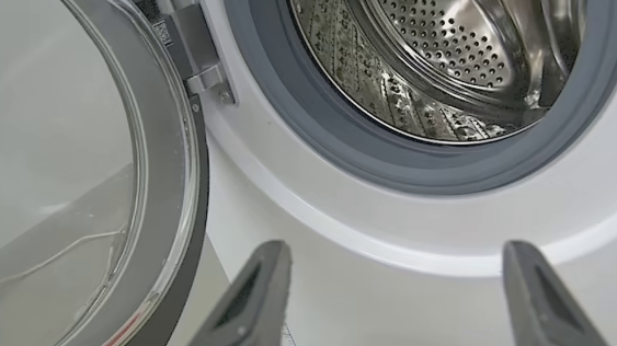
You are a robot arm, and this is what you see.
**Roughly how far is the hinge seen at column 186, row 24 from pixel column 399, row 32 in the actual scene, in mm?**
414 mm

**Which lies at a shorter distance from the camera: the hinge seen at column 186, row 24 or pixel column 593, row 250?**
Pixel column 593, row 250

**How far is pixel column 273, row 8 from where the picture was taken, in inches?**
21.4 in

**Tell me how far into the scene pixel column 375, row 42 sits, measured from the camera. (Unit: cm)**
86.6 cm

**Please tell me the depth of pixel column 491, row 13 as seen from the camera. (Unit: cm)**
76.5 cm

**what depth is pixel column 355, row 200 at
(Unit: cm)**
56.1 cm

